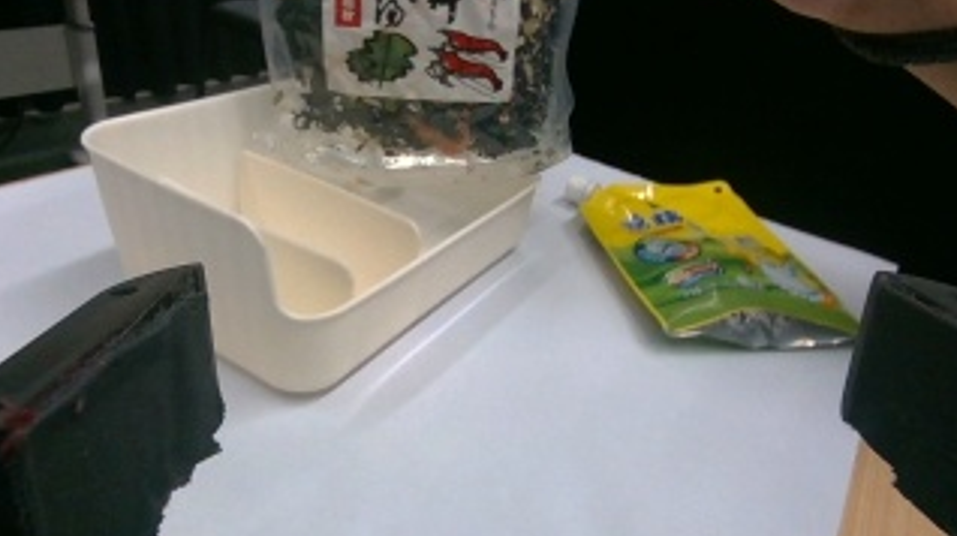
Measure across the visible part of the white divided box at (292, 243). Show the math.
Real size ~ 17.7 cm
Opposite edges: (97, 177), (447, 297)
Size in pixels = sqrt((447 - 97)**2 + (297 - 177)**2) = 370 px
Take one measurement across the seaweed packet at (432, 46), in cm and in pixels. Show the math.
Real size ~ 16.0 cm
Opposite edges: (266, 46), (567, 46)
Size in pixels = 567 - 266 = 301 px
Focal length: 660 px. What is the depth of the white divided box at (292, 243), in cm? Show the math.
Distance from the camera = focal length * real size / size in pixels = 660 * 17.7 / 370 = 31.6 cm
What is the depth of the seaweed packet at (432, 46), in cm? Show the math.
Distance from the camera = focal length * real size / size in pixels = 660 * 16.0 / 301 = 35.1 cm
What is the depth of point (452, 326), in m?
0.36
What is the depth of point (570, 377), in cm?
33.3
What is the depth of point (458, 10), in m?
0.33
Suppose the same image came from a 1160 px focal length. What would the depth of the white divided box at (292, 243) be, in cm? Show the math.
Distance from the camera = focal length * real size / size in pixels = 1160 * 17.7 / 370 = 55.5 cm
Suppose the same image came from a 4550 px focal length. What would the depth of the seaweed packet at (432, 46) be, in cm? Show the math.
Distance from the camera = focal length * real size / size in pixels = 4550 * 16.0 / 301 = 241.9 cm
